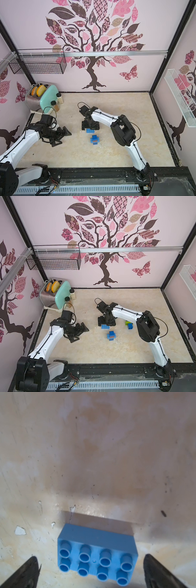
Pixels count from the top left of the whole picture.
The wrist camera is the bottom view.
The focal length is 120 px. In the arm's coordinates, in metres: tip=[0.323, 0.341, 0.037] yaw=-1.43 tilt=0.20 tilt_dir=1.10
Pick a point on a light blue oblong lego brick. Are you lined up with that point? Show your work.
Light blue oblong lego brick: pixel (97, 555)
Going straight down, the gripper lands at: (91, 560)
Error right in the image ≈ 0.005 m
Error up in the image ≈ 0.004 m
Image right, in the arm's axes = (cos(yaw), sin(yaw)) = (cos(-1.43), sin(-1.43)) = (0.140, -0.990)
Image up, in the arm's axes = (-sin(yaw), cos(yaw)) = (0.990, 0.140)
Move = error right × image right + error up × image up = 0.005 × (0.140, -0.990) + 0.004 × (0.990, 0.140) = (0.005, -0.004) m
Goal = tip + move = (0.323, 0.341) + (0.005, -0.004) = (0.328, 0.337) m
Distance to move = √(0.005² + (-0.004)²) = 0.006 m
Lined up (within 0.02 m)? 0.006 < 0.02, so yes
